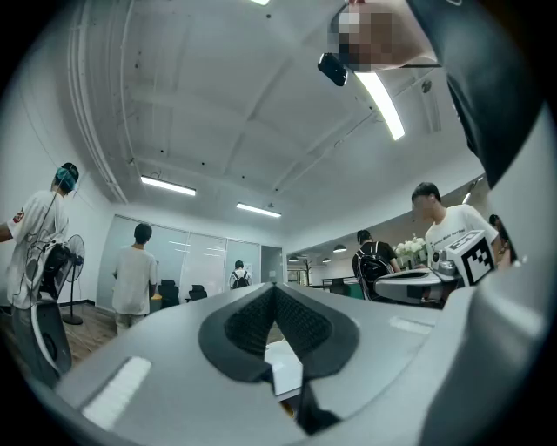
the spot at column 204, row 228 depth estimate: 357.1 centimeters
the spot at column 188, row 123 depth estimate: 189.4 centimeters
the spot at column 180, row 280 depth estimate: 267.3 centimeters
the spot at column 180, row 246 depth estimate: 297.8 centimeters
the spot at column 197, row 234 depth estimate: 337.9 centimeters
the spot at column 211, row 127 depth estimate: 207.4 centimeters
